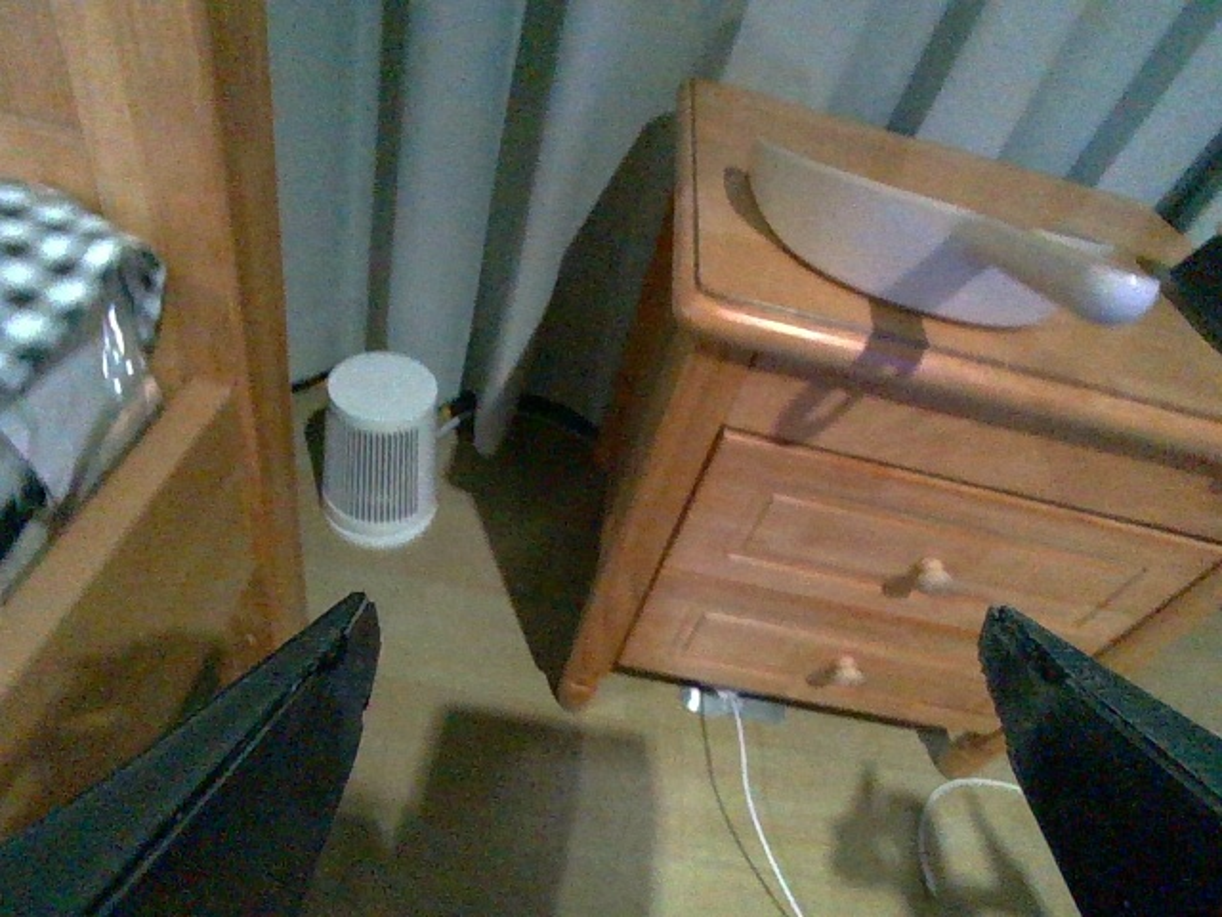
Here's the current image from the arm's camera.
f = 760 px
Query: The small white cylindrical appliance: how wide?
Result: 5 inches
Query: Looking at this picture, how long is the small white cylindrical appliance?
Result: 9 inches
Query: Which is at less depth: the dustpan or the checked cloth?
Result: the checked cloth
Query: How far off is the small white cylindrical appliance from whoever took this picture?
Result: 30 inches
